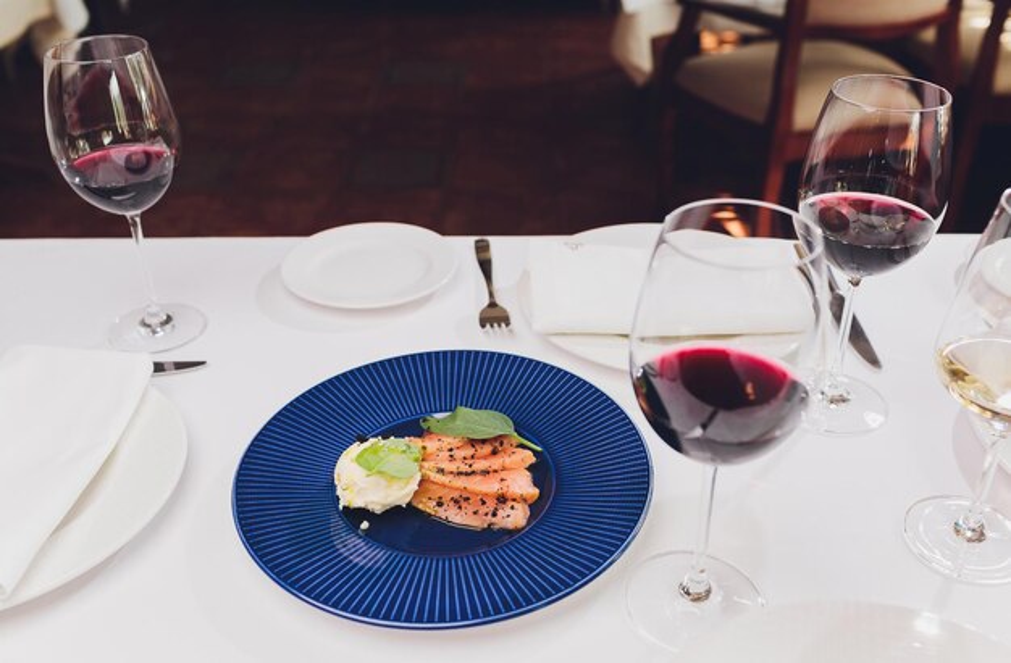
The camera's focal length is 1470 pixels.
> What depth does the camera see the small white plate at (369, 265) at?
Around 132 centimetres.
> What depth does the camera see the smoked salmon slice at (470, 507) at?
Around 99 centimetres.
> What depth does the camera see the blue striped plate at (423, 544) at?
Around 96 centimetres.
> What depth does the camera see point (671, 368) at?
Around 87 centimetres.
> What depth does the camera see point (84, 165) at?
Around 117 centimetres.
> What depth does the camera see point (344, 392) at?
Around 110 centimetres.
